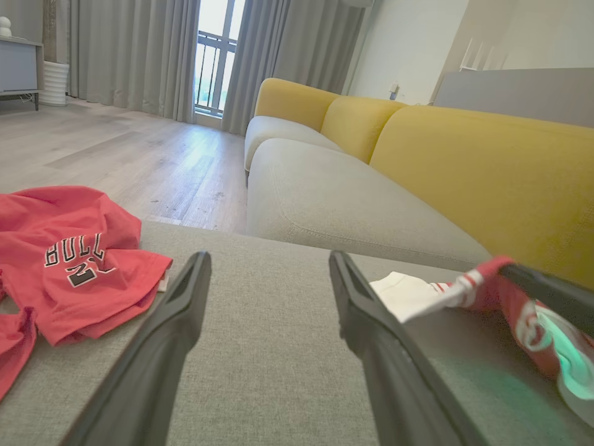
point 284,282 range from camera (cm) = 32
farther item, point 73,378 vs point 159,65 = point 159,65
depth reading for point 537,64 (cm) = 153
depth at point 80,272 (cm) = 21
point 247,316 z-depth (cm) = 26
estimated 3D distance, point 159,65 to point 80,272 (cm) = 366
